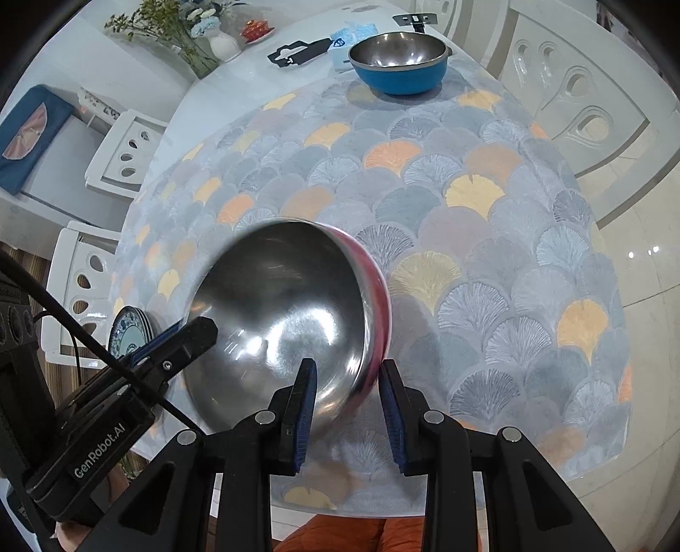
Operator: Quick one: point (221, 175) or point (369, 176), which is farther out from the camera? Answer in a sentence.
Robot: I'd go with point (221, 175).
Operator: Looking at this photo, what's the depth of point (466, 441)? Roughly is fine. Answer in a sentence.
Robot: It's 63 millimeters away.
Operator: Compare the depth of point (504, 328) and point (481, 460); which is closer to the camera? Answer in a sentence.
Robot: The closer one is point (481, 460).
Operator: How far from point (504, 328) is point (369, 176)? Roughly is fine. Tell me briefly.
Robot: ~182 millimeters
